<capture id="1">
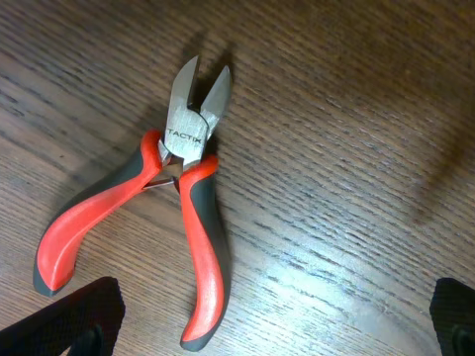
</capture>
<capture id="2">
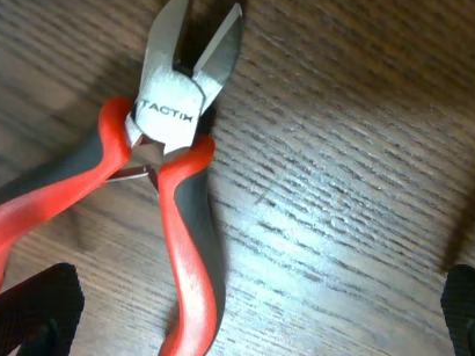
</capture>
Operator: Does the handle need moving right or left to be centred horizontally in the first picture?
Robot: right
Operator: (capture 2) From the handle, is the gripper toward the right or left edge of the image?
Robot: right
